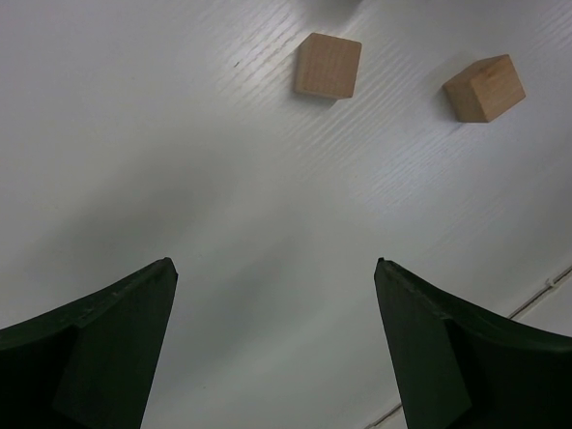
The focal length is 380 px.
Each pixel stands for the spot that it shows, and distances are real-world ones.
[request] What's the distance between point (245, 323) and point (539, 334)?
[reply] ~8.6 inches.
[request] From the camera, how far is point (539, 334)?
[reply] ~2.9 inches.
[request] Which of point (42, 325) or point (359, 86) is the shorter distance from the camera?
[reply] Point (42, 325).
